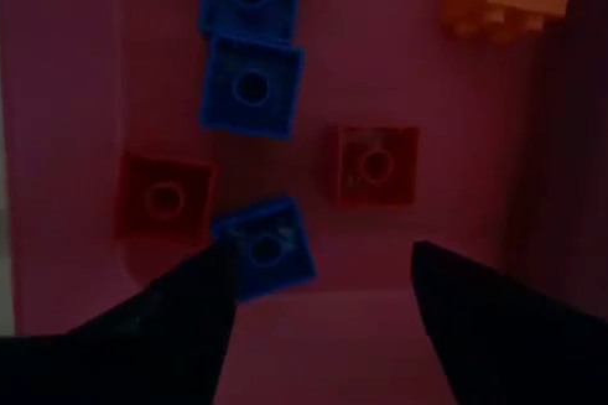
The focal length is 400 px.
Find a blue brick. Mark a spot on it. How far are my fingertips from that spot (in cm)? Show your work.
Where the fingertips would meet: at (331, 252), depth ≈ 10.9 cm
Blue brick: at (254, 69), depth ≈ 13.8 cm
Forward = object depth - fingertip depth = 13.8 - 10.9 = 2.9 cm
Right of the fingertips ≈ -2.3 cm
Down from the fingertips ≈ -5.7 cm
Total distance = √(forward² + right² + down²) = √(2.9² + (-2.3)² + (-5.7)²) = 6.8 cm
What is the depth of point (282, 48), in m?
0.135
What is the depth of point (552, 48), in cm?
16.9
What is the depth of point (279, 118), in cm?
14.4
